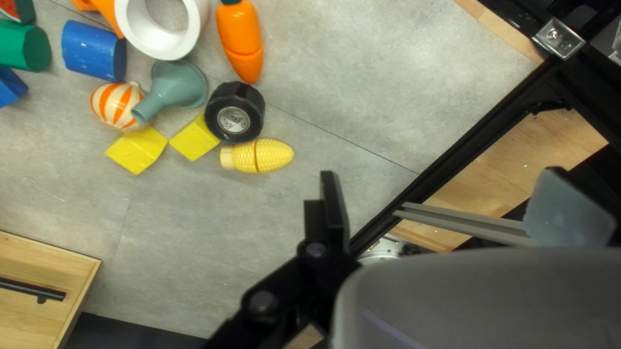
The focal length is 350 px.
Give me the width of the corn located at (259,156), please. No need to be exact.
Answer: ~0.04 m
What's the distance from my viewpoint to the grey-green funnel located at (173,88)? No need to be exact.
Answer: ~0.32 m
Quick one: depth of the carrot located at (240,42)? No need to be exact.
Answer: ~0.28 m
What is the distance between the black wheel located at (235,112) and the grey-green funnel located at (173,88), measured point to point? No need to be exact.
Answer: ~0.06 m
